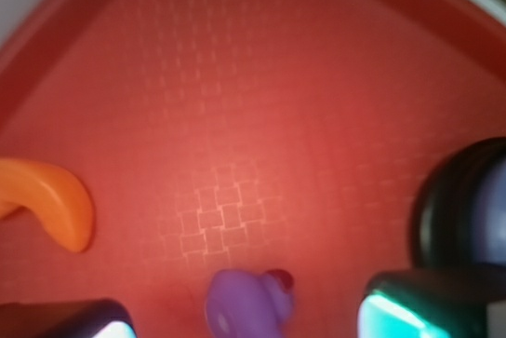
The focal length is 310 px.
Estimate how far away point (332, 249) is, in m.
0.125
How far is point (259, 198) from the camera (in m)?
0.129
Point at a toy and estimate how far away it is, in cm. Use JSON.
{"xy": [248, 315], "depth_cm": 9.5}
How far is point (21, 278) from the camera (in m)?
0.125
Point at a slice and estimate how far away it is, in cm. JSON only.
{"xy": [40, 200], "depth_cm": 11.6}
